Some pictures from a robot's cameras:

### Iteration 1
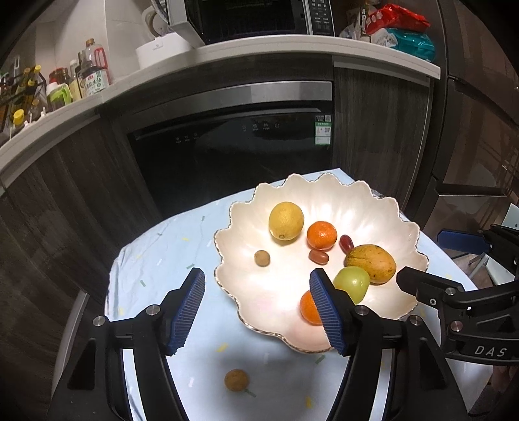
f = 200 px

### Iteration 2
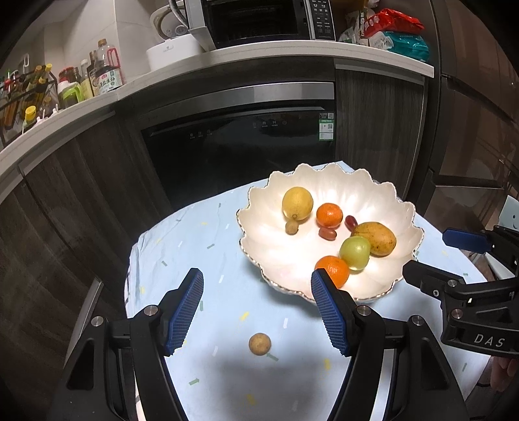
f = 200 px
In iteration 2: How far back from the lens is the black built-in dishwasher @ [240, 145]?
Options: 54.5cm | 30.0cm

54.5cm

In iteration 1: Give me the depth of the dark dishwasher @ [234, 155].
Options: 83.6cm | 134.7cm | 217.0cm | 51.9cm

51.9cm

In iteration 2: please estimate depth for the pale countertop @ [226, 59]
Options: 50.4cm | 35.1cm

35.1cm

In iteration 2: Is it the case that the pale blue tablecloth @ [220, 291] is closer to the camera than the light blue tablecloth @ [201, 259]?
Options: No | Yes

Yes

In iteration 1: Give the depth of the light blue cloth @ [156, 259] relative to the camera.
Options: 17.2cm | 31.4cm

31.4cm

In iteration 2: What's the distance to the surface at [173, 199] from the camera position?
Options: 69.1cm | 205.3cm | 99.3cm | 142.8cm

69.1cm

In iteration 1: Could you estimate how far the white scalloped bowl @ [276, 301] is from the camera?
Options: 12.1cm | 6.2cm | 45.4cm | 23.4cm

23.4cm

